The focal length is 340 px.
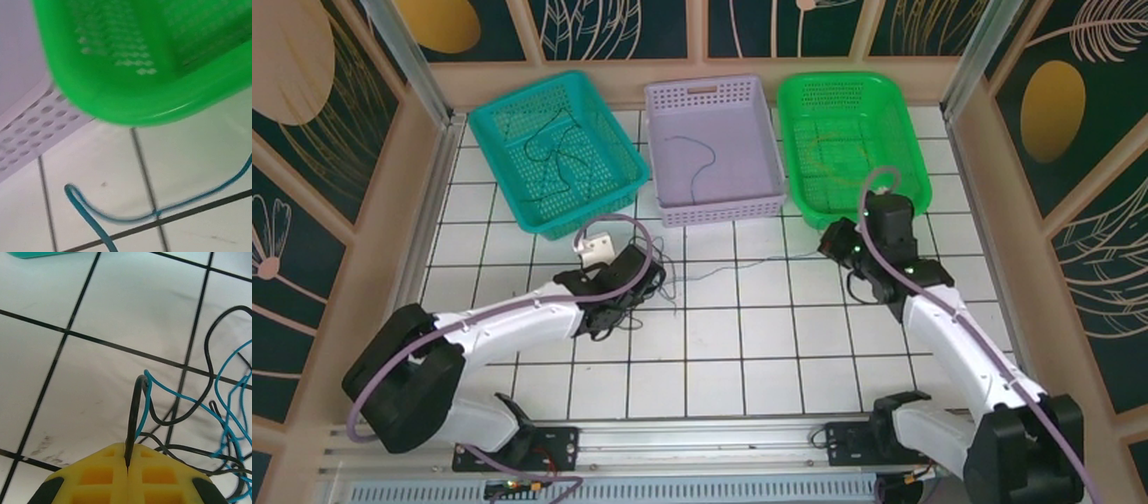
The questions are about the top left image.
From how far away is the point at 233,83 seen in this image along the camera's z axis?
0.443 feet

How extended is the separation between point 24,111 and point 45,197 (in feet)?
0.355

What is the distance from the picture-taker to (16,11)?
14.80 inches

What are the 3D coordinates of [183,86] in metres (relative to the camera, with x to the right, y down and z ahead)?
(0.024, -0.016, 0.143)

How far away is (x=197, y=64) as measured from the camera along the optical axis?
9.58 inches

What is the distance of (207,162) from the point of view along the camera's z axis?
22.8 centimetres

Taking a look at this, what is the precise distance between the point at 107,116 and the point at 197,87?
45mm

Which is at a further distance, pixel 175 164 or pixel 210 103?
pixel 175 164

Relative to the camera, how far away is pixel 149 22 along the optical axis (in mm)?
266

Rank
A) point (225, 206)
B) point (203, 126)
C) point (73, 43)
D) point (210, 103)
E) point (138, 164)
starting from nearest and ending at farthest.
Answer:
point (210, 103) < point (73, 43) < point (225, 206) < point (203, 126) < point (138, 164)

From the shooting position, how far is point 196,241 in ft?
0.718

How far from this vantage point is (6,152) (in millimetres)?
276

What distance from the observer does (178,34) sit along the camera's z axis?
0.257m

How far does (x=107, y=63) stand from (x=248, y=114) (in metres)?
0.096

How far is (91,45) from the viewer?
201 mm

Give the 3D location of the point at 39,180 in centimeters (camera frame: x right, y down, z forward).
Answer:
(-8.0, 5.0, 30.6)

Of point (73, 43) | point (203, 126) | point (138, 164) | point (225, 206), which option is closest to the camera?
point (73, 43)

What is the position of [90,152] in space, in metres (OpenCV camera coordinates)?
(-0.029, 0.022, 0.281)

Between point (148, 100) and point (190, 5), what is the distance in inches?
5.44

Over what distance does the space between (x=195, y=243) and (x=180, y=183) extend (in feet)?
0.134

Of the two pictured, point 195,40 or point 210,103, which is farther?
point 195,40

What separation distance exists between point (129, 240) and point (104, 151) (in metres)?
0.073

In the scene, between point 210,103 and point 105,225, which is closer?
point 210,103
